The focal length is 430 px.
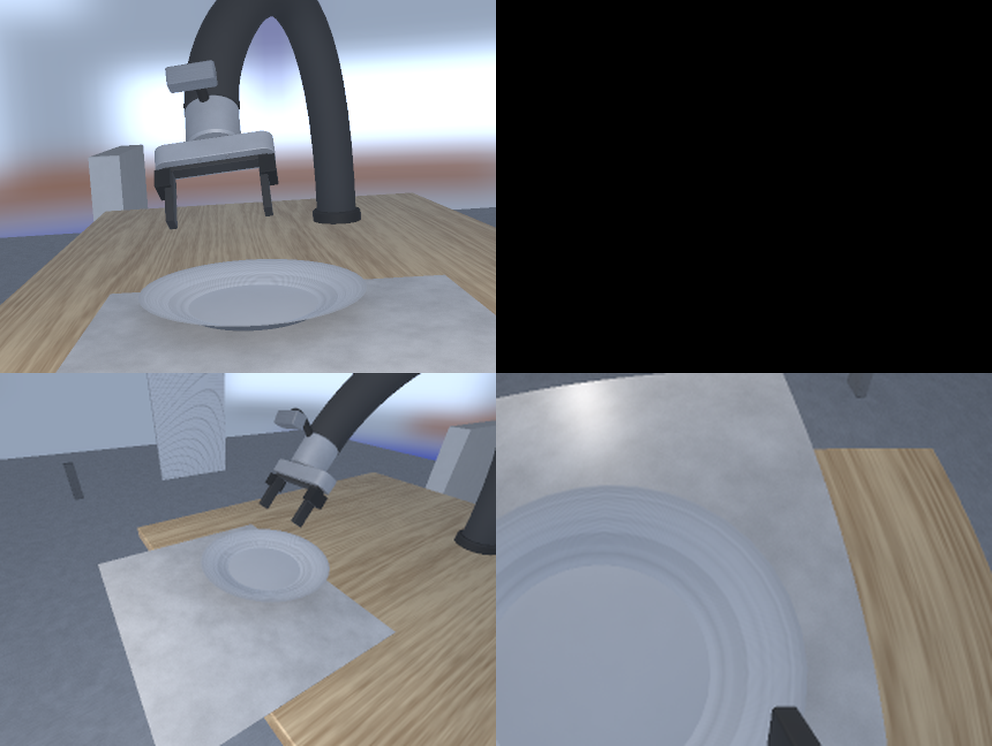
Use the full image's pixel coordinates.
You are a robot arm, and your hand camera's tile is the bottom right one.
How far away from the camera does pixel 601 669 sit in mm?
232

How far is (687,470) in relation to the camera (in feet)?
1.042

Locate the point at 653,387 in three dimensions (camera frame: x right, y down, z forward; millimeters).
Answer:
(-77, -159, 367)

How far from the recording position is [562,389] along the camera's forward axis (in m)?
0.360

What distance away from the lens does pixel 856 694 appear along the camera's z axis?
9.68 inches

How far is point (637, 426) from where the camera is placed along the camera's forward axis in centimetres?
33.9

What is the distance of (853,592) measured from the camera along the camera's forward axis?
28.0 cm

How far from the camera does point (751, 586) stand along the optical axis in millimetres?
254

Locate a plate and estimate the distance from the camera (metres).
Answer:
(608, 668), 0.233 metres

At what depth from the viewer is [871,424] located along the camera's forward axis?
4.859 ft
